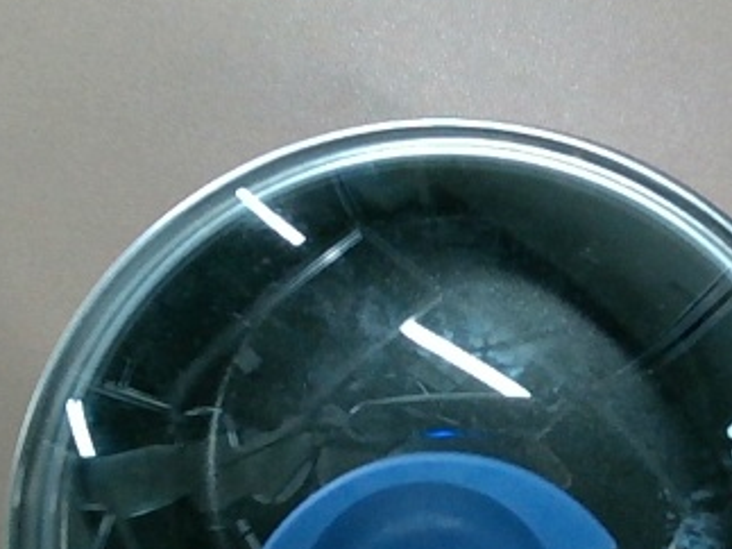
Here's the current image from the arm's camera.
The camera is separated from pixel (270, 146) by 10 inches.
From the viewpoint of this photo, pixel (100, 432) is 7 inches away.
In the depth comparison of pixel (549, 232) and pixel (21, 323), the closer one is pixel (549, 232).
The segment joining pixel (549, 232) and pixel (21, 323) has a length of 7 inches.
The camera's distance to pixel (653, 44) comes out to 10 inches.
The camera sees pixel (191, 459) at a depth of 7 inches.
